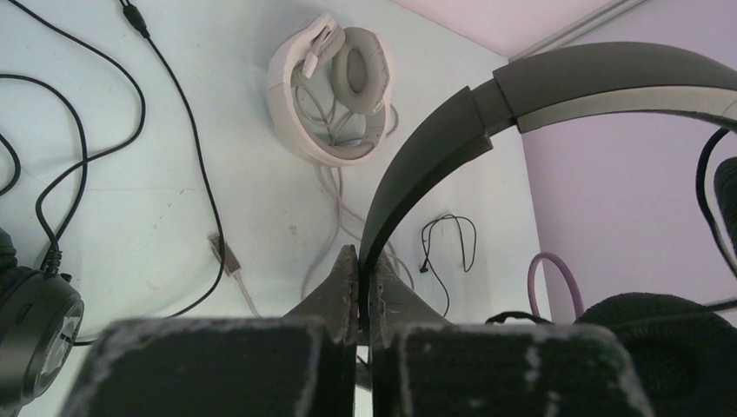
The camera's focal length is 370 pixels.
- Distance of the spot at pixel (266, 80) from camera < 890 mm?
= yes
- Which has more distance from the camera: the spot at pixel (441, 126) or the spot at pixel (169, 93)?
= spot at pixel (169, 93)
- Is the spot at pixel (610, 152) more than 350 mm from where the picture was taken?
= yes
